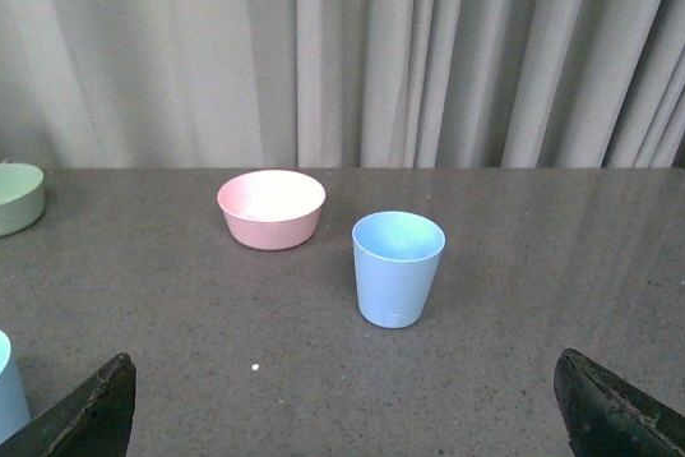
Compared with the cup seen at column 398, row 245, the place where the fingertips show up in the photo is lower.
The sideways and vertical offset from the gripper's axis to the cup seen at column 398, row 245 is 8.1 cm right and 16.3 cm down.
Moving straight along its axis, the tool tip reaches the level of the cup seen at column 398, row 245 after 33.7 cm.
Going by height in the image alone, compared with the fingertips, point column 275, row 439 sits lower.
